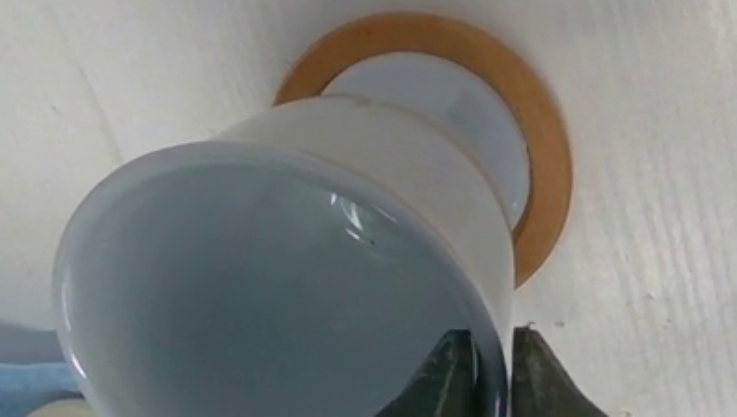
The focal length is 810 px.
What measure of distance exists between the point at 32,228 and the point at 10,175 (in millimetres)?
19

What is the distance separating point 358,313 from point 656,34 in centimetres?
10.3

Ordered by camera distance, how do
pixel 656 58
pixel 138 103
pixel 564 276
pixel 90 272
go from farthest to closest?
pixel 138 103 > pixel 564 276 > pixel 656 58 > pixel 90 272

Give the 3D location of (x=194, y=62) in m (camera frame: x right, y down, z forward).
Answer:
(-0.049, -0.042, 0.246)

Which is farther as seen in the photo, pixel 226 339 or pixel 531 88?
pixel 531 88

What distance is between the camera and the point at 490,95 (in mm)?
216

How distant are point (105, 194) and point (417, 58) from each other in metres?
0.10

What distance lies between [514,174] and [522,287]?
0.04 m

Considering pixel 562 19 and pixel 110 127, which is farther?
pixel 110 127

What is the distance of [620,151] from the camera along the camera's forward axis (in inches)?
8.43

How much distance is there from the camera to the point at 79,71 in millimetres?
260

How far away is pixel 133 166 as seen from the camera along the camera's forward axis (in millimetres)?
142

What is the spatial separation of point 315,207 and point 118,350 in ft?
0.16

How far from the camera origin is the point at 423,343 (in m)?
0.17

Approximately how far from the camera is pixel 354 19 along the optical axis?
0.22 metres

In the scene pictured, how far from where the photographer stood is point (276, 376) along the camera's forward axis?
0.18 m

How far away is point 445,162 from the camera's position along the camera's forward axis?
6.49 inches

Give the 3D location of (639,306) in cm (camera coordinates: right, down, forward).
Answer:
(8.1, 2.9, 23.1)

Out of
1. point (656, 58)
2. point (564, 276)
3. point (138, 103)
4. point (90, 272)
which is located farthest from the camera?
point (138, 103)

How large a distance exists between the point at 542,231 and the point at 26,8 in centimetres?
16.5

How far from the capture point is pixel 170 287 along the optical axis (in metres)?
0.17

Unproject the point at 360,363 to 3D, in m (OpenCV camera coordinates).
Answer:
(-0.001, 0.034, 0.179)
